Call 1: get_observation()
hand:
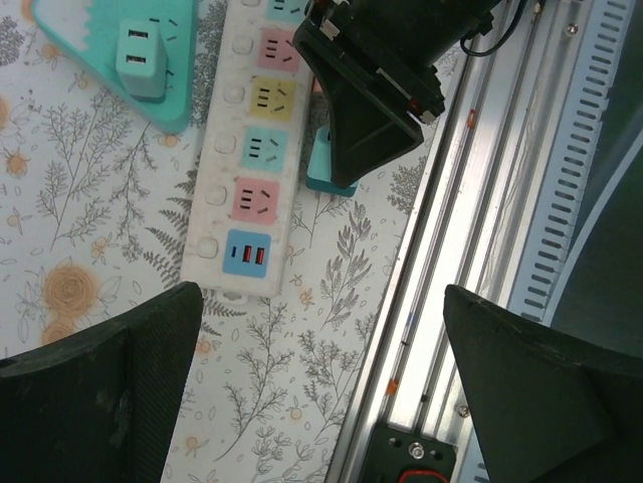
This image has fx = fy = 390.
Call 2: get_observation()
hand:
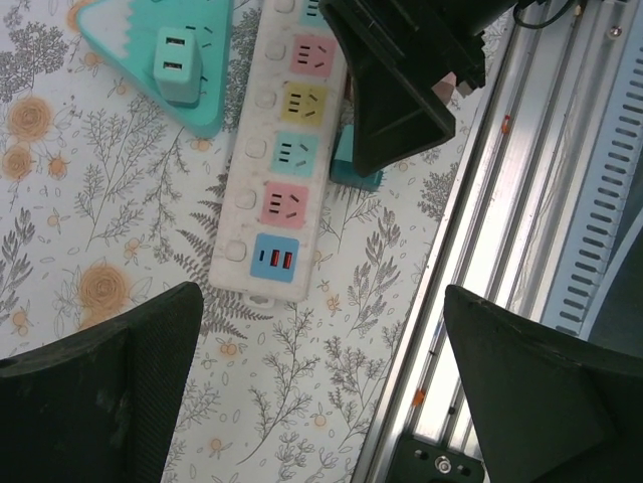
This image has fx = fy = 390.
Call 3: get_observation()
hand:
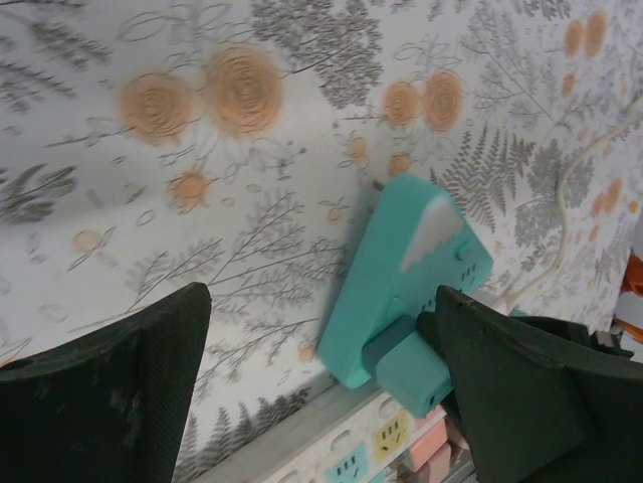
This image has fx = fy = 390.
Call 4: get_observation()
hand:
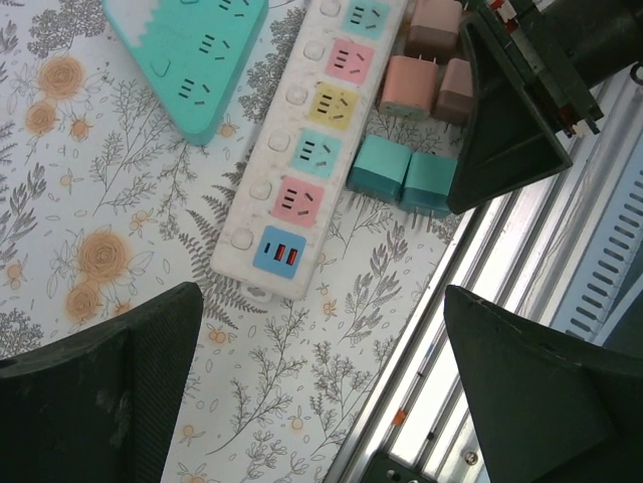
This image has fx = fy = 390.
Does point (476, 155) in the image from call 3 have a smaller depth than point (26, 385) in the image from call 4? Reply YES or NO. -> NO.
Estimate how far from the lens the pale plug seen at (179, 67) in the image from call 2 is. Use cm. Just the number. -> 27.6
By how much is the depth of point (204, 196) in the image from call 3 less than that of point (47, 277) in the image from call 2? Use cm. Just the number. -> 15.1
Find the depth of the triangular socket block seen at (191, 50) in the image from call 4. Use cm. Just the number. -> 31.9
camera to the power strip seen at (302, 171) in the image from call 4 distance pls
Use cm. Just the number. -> 31.3
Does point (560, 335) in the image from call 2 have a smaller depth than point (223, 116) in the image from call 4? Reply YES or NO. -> YES.
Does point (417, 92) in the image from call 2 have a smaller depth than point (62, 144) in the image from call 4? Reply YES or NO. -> YES.
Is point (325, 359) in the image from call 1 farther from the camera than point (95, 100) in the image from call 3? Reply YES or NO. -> YES.
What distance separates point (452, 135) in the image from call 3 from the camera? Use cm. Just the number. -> 28.5
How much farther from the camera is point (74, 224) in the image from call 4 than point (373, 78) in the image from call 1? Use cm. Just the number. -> 13.1
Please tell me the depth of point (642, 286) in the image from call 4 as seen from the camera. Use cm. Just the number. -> 32.7
